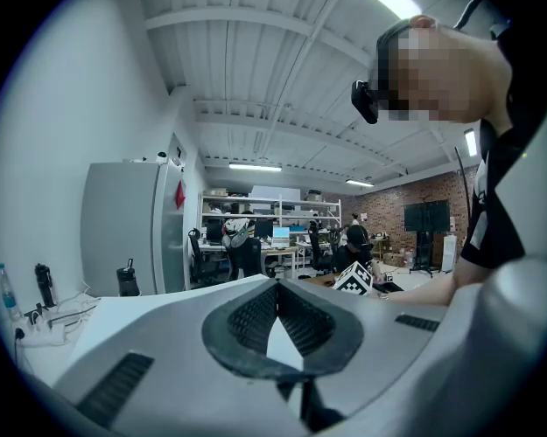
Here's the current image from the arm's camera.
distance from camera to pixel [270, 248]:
8.1 ft
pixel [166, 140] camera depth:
3.3 ft
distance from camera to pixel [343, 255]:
3.8 ft
